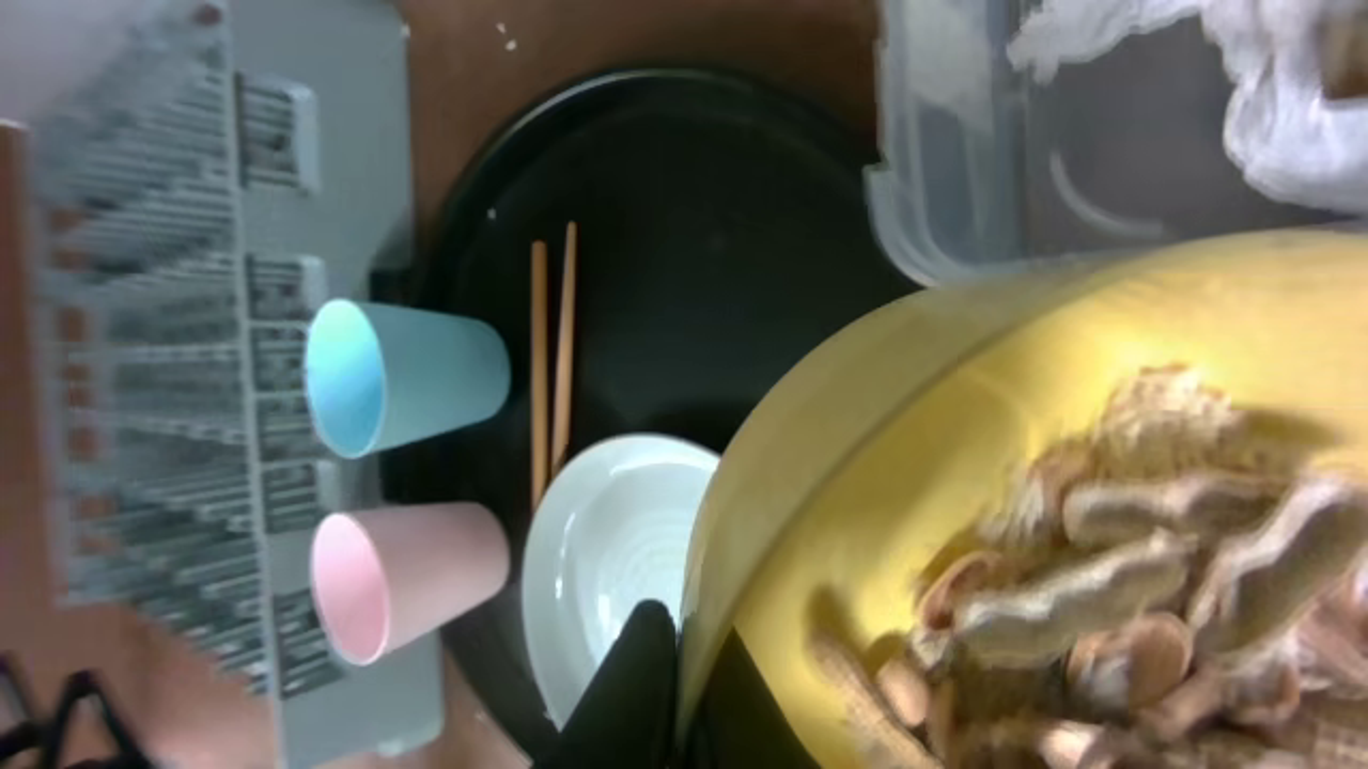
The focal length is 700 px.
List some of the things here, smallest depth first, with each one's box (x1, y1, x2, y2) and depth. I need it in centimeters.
clear plastic container: [868, 0, 1336, 284], 16.6 cm
white crumpled tissue: [1007, 0, 1368, 216], 17.2 cm
black round tray: [383, 68, 917, 756], 29.7 cm
pink cup: [310, 502, 509, 664], 32.9 cm
white bowl: [522, 434, 718, 728], 34.9 cm
wooden chopstick: [549, 222, 577, 478], 35.9 cm
wooden chopstick: [530, 241, 549, 511], 36.7 cm
gray dish rack: [30, 0, 442, 765], 36.9 cm
blue cup: [306, 299, 511, 459], 37.6 cm

